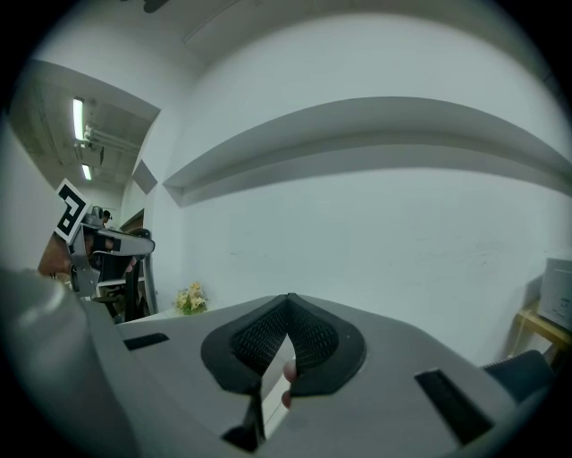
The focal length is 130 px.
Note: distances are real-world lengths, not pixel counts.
The direct distance between the spot at (389, 221) and the spot at (248, 242) works out to 0.515 m.
The camera's distance to the spot at (181, 257) comes out to 0.779 m.
Out of the spot at (248, 242) and the spot at (168, 169), the one further from the camera is the spot at (168, 169).
The real-world distance between the spot at (349, 305) and the spot at (168, 169) is approximately 1.162 m.
Comparing the spot at (349, 305) and the spot at (262, 211), the smaller distance from the camera belongs to the spot at (349, 305).
The range from the camera to the spot at (389, 221) is 0.353 m.
